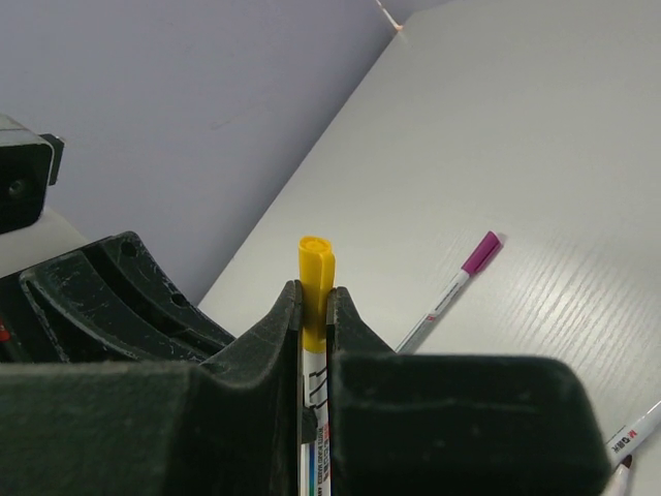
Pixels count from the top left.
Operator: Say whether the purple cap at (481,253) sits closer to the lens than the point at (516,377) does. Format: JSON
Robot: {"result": false}
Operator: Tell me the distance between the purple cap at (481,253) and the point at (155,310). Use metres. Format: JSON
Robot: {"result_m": 0.266}
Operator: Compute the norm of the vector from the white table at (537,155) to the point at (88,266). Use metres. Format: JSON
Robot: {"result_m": 0.366}
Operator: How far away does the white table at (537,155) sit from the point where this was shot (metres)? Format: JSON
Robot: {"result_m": 0.373}
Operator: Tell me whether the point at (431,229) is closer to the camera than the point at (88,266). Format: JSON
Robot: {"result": false}
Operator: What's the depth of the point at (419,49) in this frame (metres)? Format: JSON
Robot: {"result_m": 0.655}
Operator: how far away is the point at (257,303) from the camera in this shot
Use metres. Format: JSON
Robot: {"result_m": 0.574}
